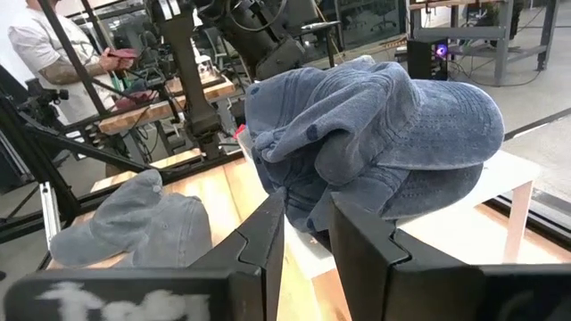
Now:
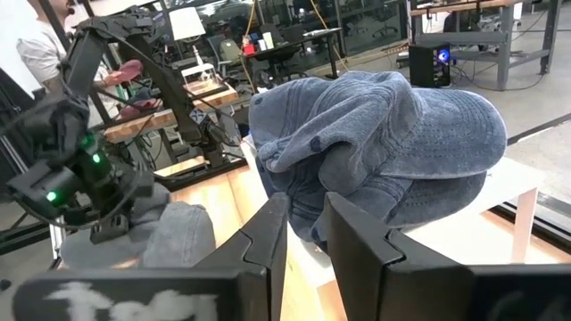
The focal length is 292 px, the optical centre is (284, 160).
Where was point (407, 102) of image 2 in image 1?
[405, 91]
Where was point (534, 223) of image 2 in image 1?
[529, 217]
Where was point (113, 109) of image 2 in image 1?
[109, 99]
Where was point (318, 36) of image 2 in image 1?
[316, 29]
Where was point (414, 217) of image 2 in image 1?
[410, 208]
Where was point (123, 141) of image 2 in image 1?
[119, 133]
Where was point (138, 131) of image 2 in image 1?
[134, 123]
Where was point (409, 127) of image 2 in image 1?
[406, 117]
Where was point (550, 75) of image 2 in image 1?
[546, 71]
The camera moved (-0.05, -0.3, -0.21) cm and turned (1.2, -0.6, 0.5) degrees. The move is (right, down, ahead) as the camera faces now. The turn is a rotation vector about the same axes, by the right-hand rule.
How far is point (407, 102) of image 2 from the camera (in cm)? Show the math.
In image 1: (405, 91)
Lens distortion: small
Without the rotation = (405, 91) rotated by (-1.2, 0.6, -0.5) degrees = (407, 96)
Disparity in y = 96 - 102 = -6 px, too small to triangulate
Depth ≈ 19.3 cm
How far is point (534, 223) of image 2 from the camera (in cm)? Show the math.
In image 1: (529, 217)
Lens distortion: small
Without the rotation = (529, 217) rotated by (-1.2, 0.6, -0.5) degrees = (536, 222)
Disparity in x = 536 - 534 = 2 px, too small to triangulate
Depth ≈ 37.6 cm
